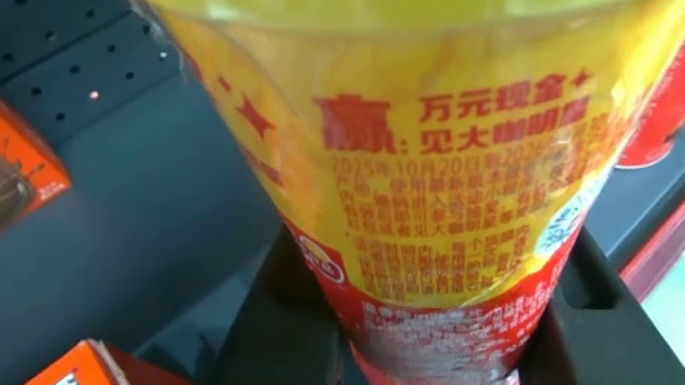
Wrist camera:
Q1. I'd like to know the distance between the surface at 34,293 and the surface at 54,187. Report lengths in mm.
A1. Somewhere around 63 millimeters.

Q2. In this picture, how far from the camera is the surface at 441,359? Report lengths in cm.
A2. That's 7.9 centimeters.

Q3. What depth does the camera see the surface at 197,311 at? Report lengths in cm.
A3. Close to 26.2 centimeters.

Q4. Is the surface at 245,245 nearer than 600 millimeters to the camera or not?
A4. yes

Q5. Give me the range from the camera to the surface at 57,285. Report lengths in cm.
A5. Estimated at 27.9 centimeters.

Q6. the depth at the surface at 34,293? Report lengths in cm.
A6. Estimated at 27.8 centimeters.

